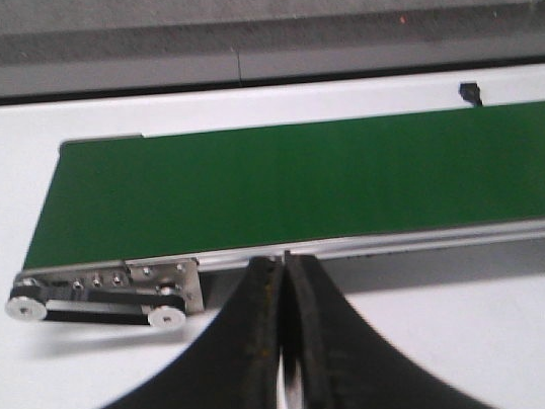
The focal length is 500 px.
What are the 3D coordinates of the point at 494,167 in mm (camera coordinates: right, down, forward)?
(192, -32, 427)

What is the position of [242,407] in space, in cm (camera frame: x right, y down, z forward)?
(-0.4, 2.5, 6.3)

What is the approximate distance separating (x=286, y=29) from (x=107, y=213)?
32.9 cm

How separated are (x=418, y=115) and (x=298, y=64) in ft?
0.710

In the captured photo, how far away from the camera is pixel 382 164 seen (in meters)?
0.438

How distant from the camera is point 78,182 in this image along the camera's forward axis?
1.441 feet

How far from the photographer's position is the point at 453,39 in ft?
2.070

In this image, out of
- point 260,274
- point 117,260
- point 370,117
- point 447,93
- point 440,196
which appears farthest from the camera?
point 447,93

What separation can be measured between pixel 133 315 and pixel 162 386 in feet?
1.095

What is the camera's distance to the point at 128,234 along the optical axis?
1.296ft

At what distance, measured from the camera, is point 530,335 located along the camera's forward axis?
15.48 inches

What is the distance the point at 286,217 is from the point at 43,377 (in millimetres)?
220

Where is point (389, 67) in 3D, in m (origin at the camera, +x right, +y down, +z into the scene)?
(0.157, -0.184, 0.657)

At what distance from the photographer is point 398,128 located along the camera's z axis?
0.472 m

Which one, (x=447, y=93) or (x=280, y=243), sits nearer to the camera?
(x=280, y=243)

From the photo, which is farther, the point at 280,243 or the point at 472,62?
the point at 472,62

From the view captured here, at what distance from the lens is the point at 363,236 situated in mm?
384

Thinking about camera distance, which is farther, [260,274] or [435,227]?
[435,227]

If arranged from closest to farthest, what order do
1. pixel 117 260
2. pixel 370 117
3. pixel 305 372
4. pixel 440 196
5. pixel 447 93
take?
pixel 305 372 → pixel 117 260 → pixel 440 196 → pixel 370 117 → pixel 447 93

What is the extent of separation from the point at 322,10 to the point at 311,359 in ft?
1.907

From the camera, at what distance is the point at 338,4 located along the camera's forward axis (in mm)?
603

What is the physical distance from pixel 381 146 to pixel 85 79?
1.331ft

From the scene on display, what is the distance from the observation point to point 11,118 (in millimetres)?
632
